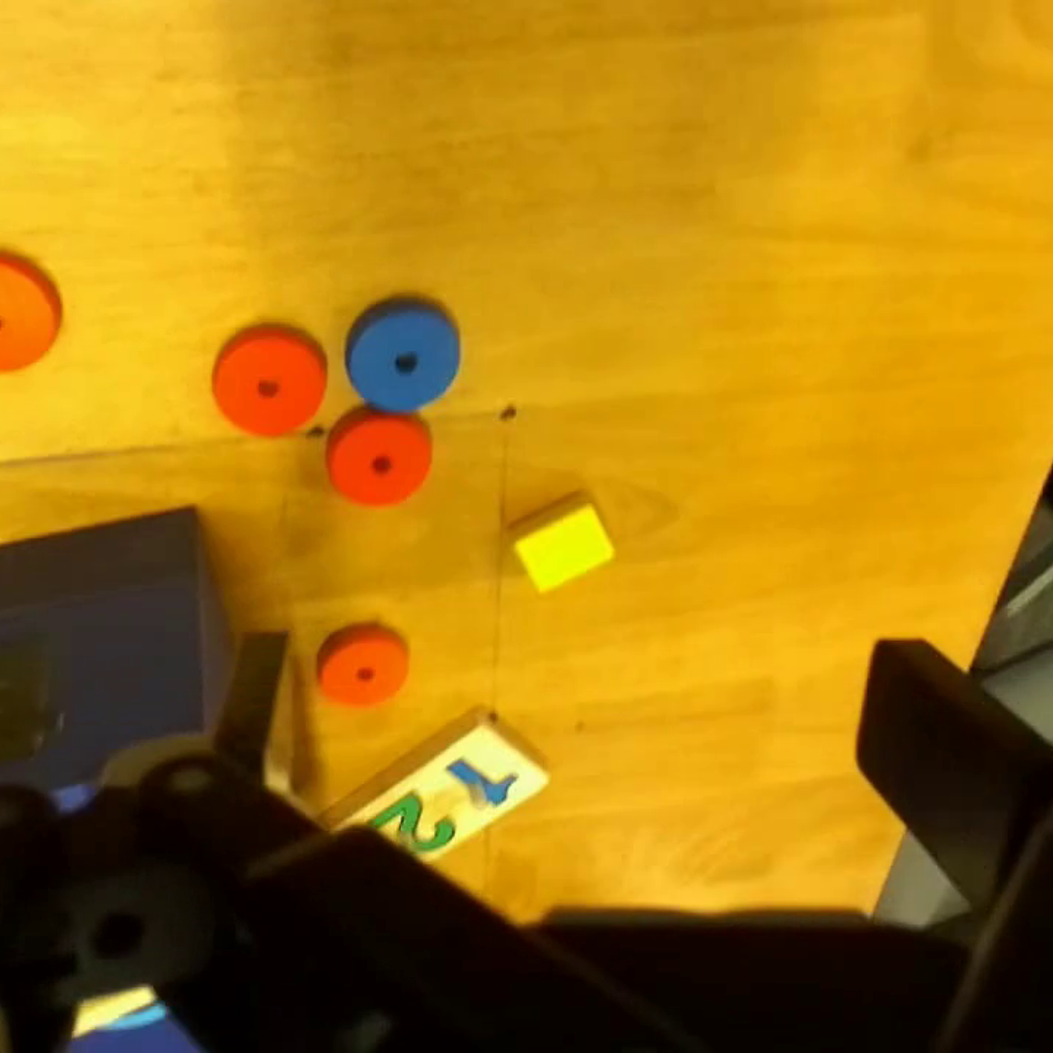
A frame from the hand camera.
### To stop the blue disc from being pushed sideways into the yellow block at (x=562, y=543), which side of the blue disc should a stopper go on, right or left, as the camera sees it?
right

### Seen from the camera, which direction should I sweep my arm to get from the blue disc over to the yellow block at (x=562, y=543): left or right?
right

